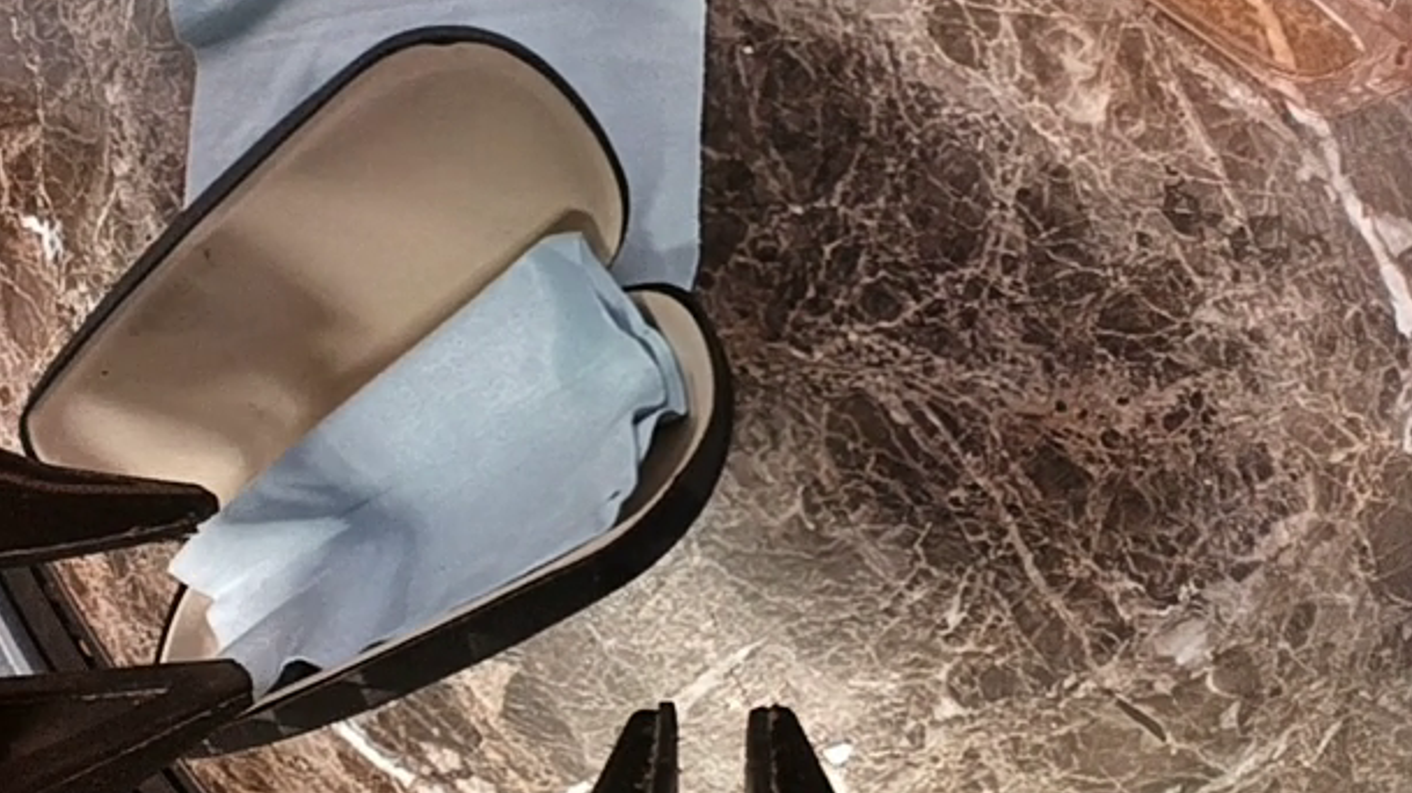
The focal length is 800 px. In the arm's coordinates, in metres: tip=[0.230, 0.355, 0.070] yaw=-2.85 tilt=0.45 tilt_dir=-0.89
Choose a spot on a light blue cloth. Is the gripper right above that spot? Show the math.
Light blue cloth: pixel (490, 450)
Spot straight below the gripper: (766, 592)
Error right in the image ≈ -0.051 m
Error up in the image ≈ 0.029 m
Image right, in the arm's axes = (cos(yaw), sin(yaw)) = (cos(-2.85), sin(-2.85)) = (-0.958, -0.287)
Image up, in the arm's axes = (-sin(yaw), cos(yaw)) = (0.287, -0.958)
Move = error right × image right + error up × image up = -0.051 × (-0.958, -0.287) + 0.029 × (0.287, -0.958) = (0.057, -0.013) m
Target = tip + move = (0.230, 0.355) + (0.057, -0.013) = (0.287, 0.342) m
Distance to move = √(0.057² + (-0.013)²) = 0.058 m
Lined up (within 0.02 m)? 0.058 ≥ 0.02, so no
